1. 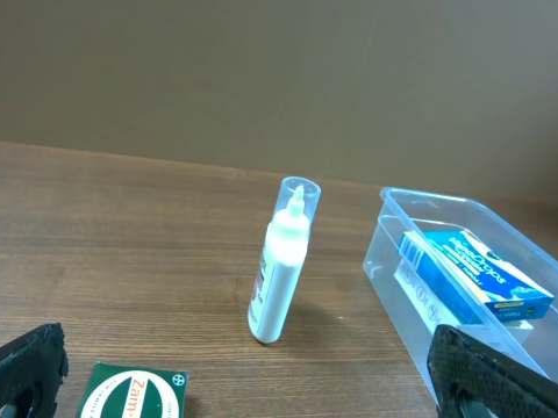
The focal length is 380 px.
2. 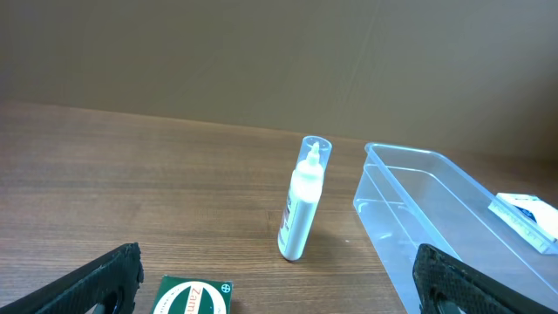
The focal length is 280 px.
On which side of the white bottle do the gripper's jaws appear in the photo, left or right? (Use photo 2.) left
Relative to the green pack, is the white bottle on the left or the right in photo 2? right
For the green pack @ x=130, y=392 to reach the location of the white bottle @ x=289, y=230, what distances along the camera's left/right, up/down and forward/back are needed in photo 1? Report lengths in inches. right: 4.0 inches / up: 3.8 inches / forward: 1.9 inches
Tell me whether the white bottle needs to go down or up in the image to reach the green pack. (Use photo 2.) down
